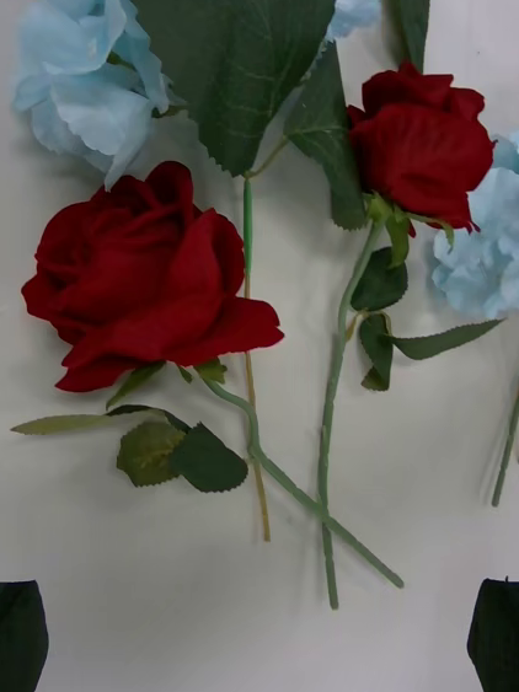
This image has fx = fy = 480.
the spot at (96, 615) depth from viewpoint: 9.0 inches
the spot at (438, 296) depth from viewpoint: 13.5 inches
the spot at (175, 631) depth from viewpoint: 10.0 inches
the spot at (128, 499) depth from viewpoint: 9.1 inches
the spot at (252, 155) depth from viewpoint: 7.0 inches
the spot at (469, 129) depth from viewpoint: 8.4 inches
